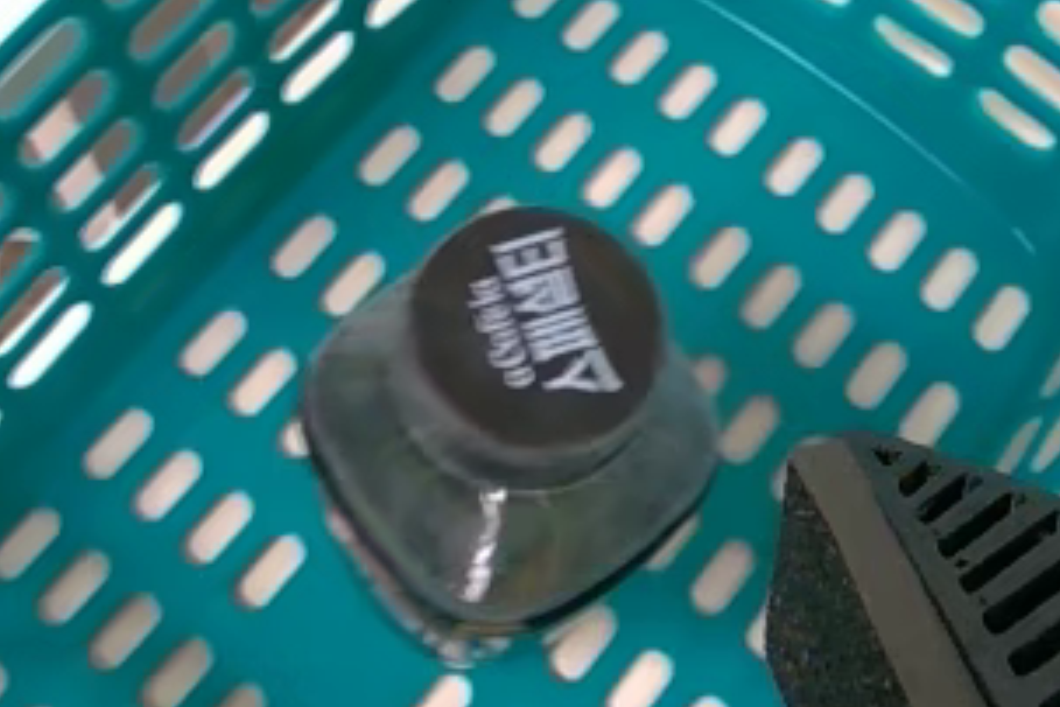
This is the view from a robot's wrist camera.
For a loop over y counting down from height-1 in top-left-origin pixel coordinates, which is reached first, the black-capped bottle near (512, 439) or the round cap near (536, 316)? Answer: the black-capped bottle
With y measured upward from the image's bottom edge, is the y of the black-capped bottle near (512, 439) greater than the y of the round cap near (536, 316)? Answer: no
